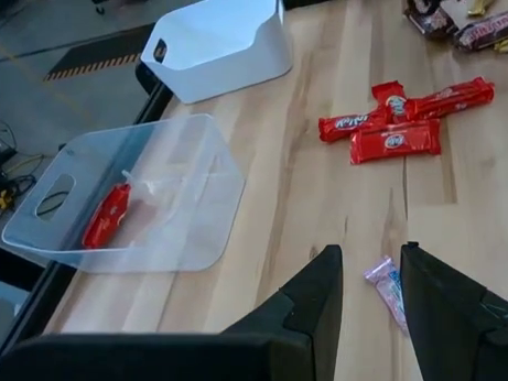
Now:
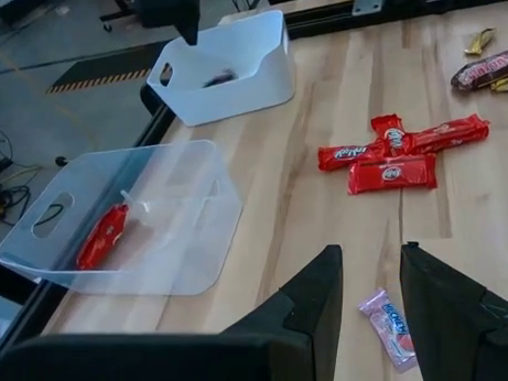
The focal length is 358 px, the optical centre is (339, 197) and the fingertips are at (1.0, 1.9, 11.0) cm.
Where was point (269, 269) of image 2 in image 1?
[273, 244]
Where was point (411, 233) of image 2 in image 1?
[415, 201]
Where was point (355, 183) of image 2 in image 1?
[357, 152]
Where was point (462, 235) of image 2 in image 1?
[467, 200]
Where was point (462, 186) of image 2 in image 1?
[467, 151]
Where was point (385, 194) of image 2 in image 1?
[388, 162]
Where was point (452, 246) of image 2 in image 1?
[457, 211]
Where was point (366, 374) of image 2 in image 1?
[373, 342]
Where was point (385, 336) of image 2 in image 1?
[393, 303]
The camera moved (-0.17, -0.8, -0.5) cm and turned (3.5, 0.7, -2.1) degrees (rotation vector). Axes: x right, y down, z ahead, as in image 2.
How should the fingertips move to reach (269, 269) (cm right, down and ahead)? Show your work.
Same point in image 1: (273, 244)
Lens distortion: small
Corrected for the turn = (273, 244) rotated by (-3.5, -0.7, 2.1) degrees = (266, 264)
Parallax in y = 264 - 269 = -5 px, too small to triangulate
Depth ≈ 34.1 cm
Right of the camera = (x - centre x) × depth / focal length = (269 - 339) × 34.1 / 358 = -6.7 cm
Down from the camera = (y - centre y) × depth / focal length = (269 - 197) × 34.1 / 358 = 6.9 cm
From the fingertips = (right, down, depth) - fingertips = (-6.7, 6.9, 34.1) - (1.0, 1.9, 11.0) = (-7.7, 5.0, 23.1) cm
Between the fingers? no
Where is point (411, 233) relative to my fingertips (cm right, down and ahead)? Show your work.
Same point in image 1: (415, 201)
Lens distortion: small
Corrected for the turn = (415, 201) rotated by (-3.5, -0.7, 2.1) degrees = (410, 226)
Parallax in y = 226 - 233 = -7 px, too small to triangulate
Depth ≈ 32.8 cm
Right of the camera = (x - centre x) × depth / focal length = (411 - 339) × 32.8 / 358 = 6.6 cm
Down from the camera = (y - centre y) × depth / focal length = (233 - 197) × 32.8 / 358 = 3.3 cm
From the fingertips = (right, down, depth) - fingertips = (6.6, 3.3, 32.8) - (1.0, 1.9, 11.0) = (5.6, 1.4, 21.8) cm
Between the fingers? no
